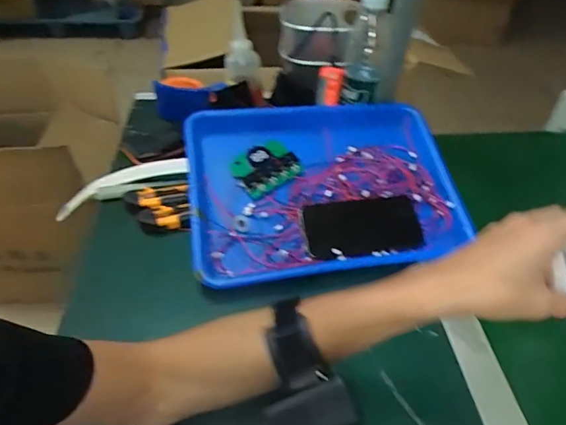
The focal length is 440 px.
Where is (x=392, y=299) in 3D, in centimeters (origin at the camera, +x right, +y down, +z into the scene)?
(8.2, 6.6, 33.1)

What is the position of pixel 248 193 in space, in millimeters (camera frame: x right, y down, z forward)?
(-43, -24, 559)

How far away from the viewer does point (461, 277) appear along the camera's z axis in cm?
32.4

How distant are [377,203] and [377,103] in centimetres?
17.1

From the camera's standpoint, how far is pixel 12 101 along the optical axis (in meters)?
1.335

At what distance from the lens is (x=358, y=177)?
580 mm

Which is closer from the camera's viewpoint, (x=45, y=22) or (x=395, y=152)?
(x=395, y=152)

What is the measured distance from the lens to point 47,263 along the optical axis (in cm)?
115.5

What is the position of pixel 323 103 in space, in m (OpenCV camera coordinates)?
(0.058, -0.155, 0.635)

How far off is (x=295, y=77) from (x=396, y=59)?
16.6 cm

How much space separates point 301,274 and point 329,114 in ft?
0.821

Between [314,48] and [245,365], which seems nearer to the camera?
[245,365]

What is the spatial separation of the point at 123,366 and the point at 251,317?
9.9 cm

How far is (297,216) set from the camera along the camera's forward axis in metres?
0.545

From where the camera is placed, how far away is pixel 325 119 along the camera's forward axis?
62.5cm

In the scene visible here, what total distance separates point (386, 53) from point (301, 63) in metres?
0.145

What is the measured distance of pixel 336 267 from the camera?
494mm

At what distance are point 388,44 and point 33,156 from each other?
0.773 m

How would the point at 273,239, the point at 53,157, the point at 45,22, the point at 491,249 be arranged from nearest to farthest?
the point at 491,249, the point at 273,239, the point at 53,157, the point at 45,22

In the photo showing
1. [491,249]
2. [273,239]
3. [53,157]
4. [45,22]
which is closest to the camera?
[491,249]

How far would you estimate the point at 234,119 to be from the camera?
60.3cm

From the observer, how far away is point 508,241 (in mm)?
329

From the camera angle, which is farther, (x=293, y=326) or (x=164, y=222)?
(x=164, y=222)
